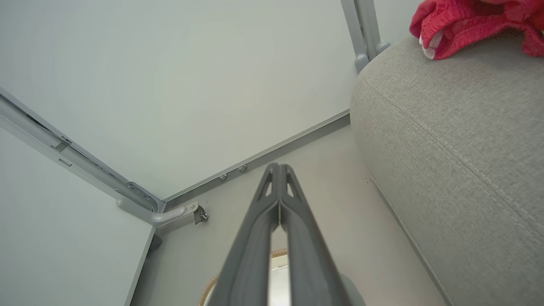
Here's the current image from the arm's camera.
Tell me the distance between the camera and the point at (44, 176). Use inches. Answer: 21.0
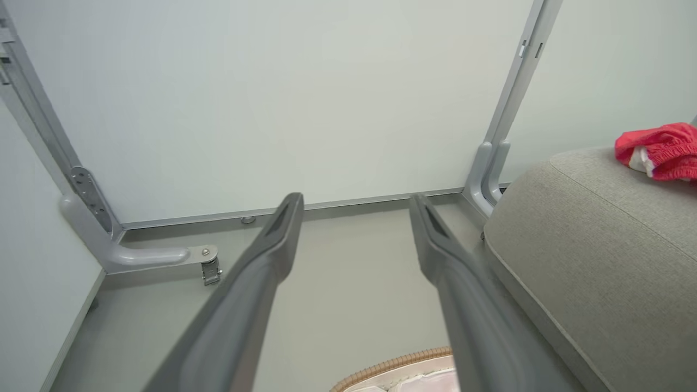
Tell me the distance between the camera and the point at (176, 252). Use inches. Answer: 20.4
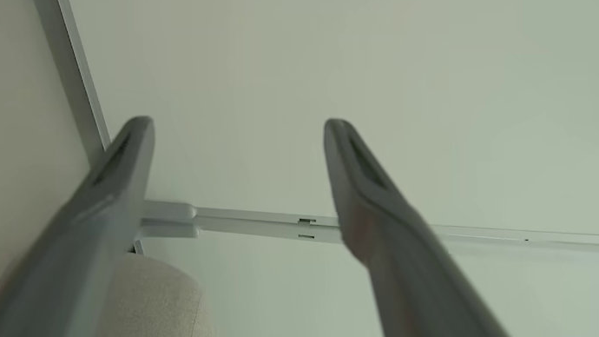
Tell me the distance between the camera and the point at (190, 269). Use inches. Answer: 40.5
